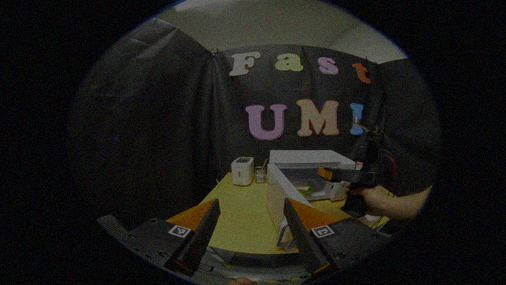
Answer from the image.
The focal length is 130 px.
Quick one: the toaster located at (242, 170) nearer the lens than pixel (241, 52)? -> Yes
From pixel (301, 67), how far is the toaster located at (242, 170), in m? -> That's roughly 0.971 metres.
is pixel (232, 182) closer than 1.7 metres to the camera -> Yes
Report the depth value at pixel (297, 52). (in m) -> It's roughly 0.754 metres from the lens.
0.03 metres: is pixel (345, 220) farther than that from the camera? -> Yes
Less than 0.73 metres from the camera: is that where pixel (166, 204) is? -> Yes
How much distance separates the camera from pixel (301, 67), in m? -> 0.781 metres, roughly.
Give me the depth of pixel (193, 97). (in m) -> Close to 0.706 metres.
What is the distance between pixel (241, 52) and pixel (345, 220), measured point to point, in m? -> Best guess: 1.271 metres.
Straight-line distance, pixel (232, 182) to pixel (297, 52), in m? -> That's roughly 1.284 metres.
